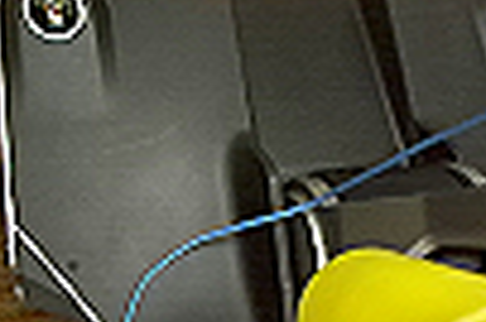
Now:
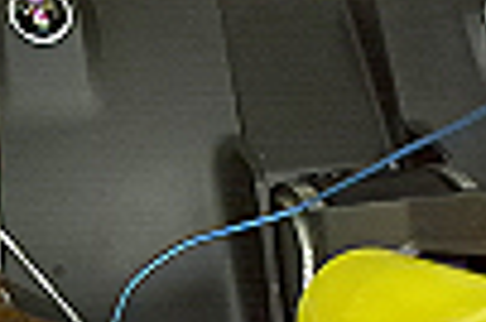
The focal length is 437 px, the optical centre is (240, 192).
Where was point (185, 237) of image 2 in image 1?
[198, 232]
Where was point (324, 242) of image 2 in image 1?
[339, 238]
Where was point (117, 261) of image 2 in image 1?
[132, 257]
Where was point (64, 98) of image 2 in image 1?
[78, 94]
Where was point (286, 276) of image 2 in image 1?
[299, 271]
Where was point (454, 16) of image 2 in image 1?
[465, 15]
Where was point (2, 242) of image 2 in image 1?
[16, 237]
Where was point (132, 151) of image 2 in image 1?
[144, 147]
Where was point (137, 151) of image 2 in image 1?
[149, 147]
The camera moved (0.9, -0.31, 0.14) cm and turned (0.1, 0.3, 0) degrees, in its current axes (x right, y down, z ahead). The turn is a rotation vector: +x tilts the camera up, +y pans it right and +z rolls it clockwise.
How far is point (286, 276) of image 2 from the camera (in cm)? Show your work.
In image 1: (299, 271)
Lens distortion: small
With the camera's turn undone = (299, 271) rotated by (-0.1, -0.3, 0) degrees = (297, 272)
Shift in x = 297 − 286 = 11 px
Pixels from centre = 297 − 240 = 57 px
Depth = (focal length × move right − pixels from centre × move ahead) / shift = (437 × 0.9 − 57 × 0.14) / 11 = (393.3 − 7.98) / 11 = 385.32 / 11 = 35.0 cm
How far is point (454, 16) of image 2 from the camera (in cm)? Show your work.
In image 1: (465, 15)
Lens distortion: small
With the camera's turn undone = (465, 15) rotated by (-0.1, -0.3, 0) degrees = (462, 16)
Shift in x = 462 − 454 = 8 px, too small to triangulate
Depth by eye ≈ 53.8 cm
